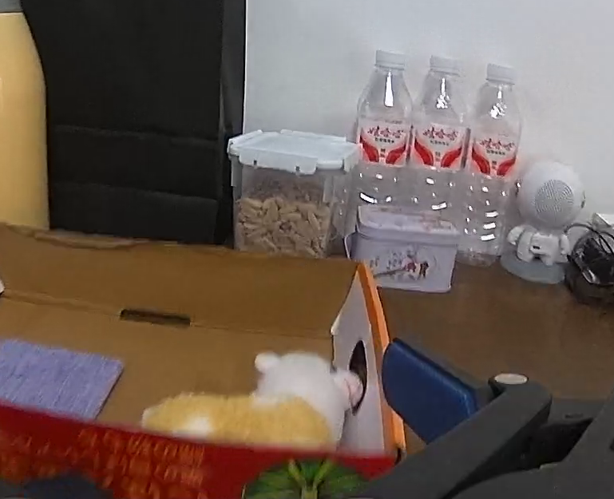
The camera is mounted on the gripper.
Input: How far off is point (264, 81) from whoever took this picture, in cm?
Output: 67.4 cm
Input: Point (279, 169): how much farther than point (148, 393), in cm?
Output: 18.5 cm
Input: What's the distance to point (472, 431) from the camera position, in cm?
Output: 8.1 cm
